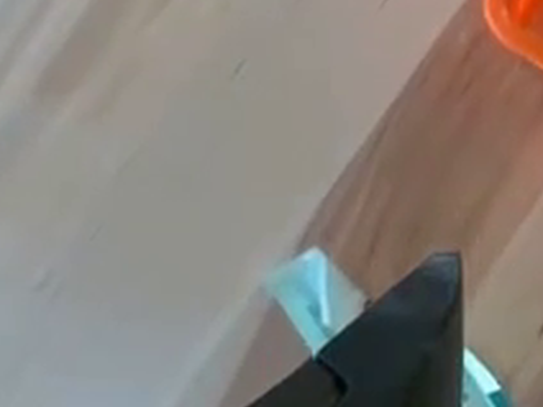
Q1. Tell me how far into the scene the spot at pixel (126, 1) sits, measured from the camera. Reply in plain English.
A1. The z-distance from the camera to the spot at pixel (126, 1) is 21.0 centimeters.

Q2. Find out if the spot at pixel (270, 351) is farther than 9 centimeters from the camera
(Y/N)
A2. Y

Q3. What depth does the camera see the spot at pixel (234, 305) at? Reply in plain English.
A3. The camera is separated from the spot at pixel (234, 305) by 21.0 centimeters.

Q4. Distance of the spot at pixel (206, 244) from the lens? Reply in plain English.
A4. The spot at pixel (206, 244) lies at roughly 21.0 centimeters from the camera.

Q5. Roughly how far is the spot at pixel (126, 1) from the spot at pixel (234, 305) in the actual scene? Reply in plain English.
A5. The distance of the spot at pixel (126, 1) from the spot at pixel (234, 305) is about 7.7 centimeters.

